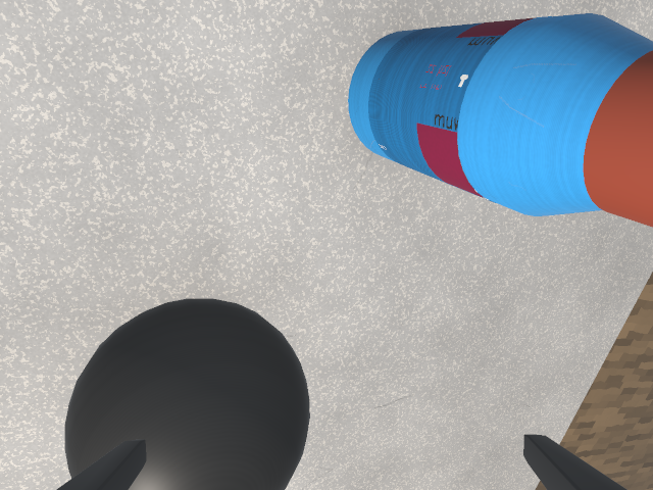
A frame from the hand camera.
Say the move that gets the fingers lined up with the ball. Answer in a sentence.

Before approaching the ball, the arm must first move 3.2 cm left and 0.3 cm up.

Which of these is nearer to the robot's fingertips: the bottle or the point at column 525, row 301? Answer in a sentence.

From the fingertips, the nearer of the bottle and the point at column 525, row 301 is the bottle.

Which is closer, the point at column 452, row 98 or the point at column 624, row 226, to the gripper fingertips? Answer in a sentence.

Of the point at column 452, row 98 and the point at column 624, row 226, the one closer to the gripper's fingertips is the point at column 452, row 98.

